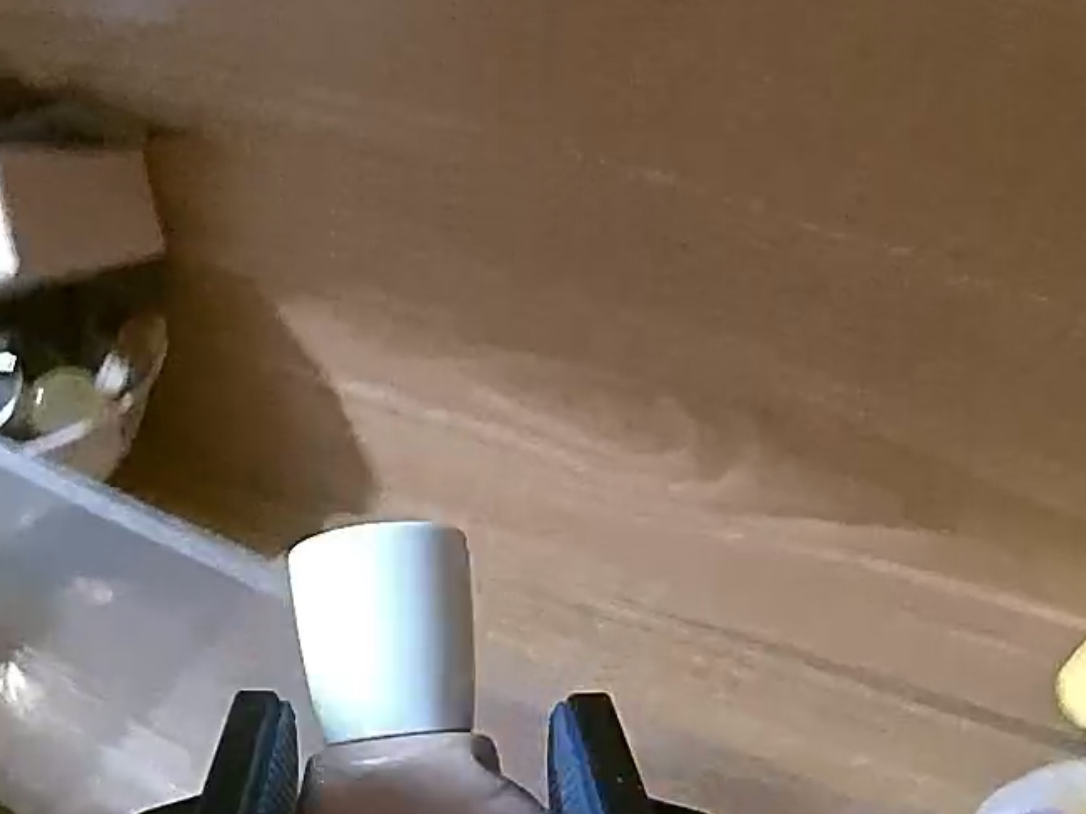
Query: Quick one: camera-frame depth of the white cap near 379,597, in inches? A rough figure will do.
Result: 5 inches
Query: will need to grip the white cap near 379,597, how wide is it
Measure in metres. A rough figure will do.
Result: 0.02 metres
